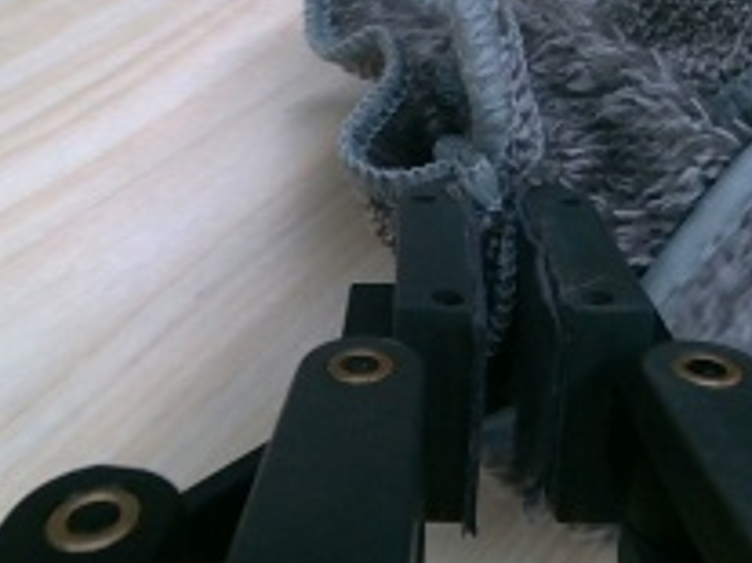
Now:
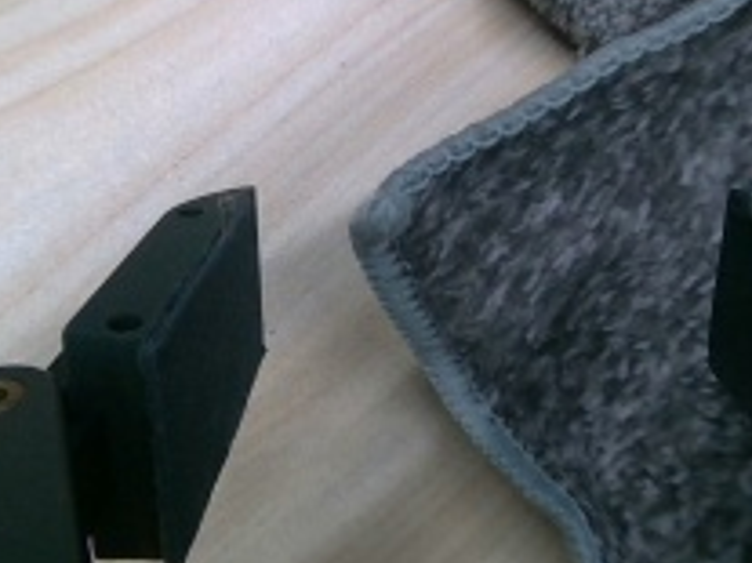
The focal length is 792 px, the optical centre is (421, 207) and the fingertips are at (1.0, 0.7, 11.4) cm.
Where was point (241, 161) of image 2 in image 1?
[84, 412]
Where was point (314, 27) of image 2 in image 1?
[172, 251]
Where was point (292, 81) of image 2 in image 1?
[145, 316]
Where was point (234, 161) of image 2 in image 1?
[76, 413]
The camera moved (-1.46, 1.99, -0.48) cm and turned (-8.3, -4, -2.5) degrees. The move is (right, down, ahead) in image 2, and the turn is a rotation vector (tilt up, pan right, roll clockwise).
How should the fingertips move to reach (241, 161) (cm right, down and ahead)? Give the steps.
In image 1: (84, 412)
Lens distortion: small
Corrected for the turn = (84, 412) rotated by (8.3, 4, 2.5) degrees = (149, 277)
Shift in y = 277 - 161 = 116 px
Pixels from centre = 277 - 207 = 70 px
Depth = (focal length · move down - pixels from centre · move ahead) / shift = (792 · 1.99 - 70 · (-0.48)) / 116 = (1576.08 - (-33.6)) / 116 = 1609.68 / 116 = 13.9 cm
Right of the camera = (x - centre x) · depth / focal length = (241 - 421) · 13.9 / 792 = -3.2 cm
Down from the camera = (y - centre y) · depth / focal length = (161 - 207) · 13.9 / 792 = -0.8 cm
From the fingertips = (right, down, depth) - fingertips = (-3.2, -0.8, 13.9) - (1.0, 0.7, 11.4) = (-4.2, -1.5, 2.5) cm
Would the fingertips close on that exact spot? no
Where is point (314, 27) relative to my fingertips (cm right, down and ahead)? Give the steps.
In image 1: (172, 251)
Lens distortion: small
Corrected for the turn = (172, 251) rotated by (8.3, 4, 2.5) degrees = (232, 127)
Shift in y = 127 - 27 = 100 px
Pixels from centre = 127 - 207 = -80 px
Depth = (focal length · move down - pixels from centre · move ahead) / shift = (792 · 1.99 - (-80) · (-0.48)) / 100 = (1576.08 - 38.4) / 100 = 1537.68 / 100 = 15.4 cm
Right of the camera = (x - centre x) · depth / focal length = (314 - 421) · 15.4 / 792 = -2.1 cm
Down from the camera = (y - centre y) · depth / focal length = (27 - 207) · 15.4 / 792 = -3.5 cm
From the fingertips = (right, down, depth) - fingertips = (-2.1, -3.5, 15.4) - (1.0, 0.7, 11.4) = (-3.1, -4.2, 4.0) cm
Would the fingertips close on that exact spot? no
